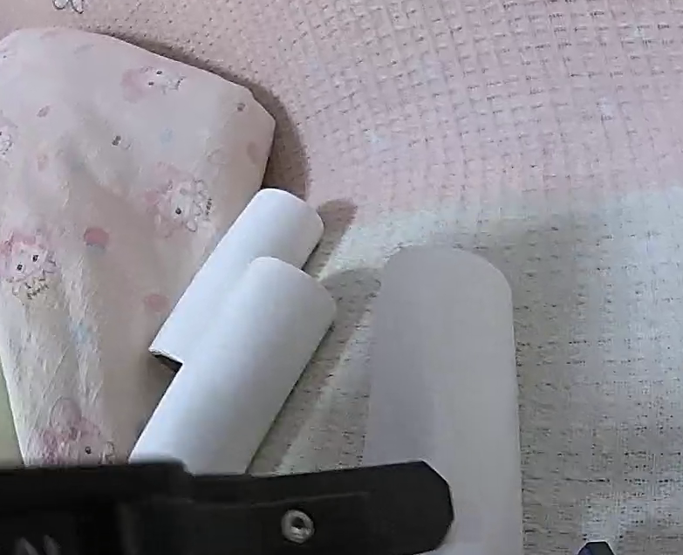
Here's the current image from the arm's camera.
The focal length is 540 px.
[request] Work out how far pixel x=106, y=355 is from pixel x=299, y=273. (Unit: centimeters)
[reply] My estimate is 10 cm.
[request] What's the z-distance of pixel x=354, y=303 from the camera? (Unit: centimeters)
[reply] It's roughly 24 cm from the lens.
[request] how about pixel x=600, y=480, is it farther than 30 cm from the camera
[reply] No.
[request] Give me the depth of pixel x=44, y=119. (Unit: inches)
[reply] 11 in.
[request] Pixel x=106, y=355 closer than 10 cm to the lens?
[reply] No.
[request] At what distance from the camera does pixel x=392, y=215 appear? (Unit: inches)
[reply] I'd say 11 in.
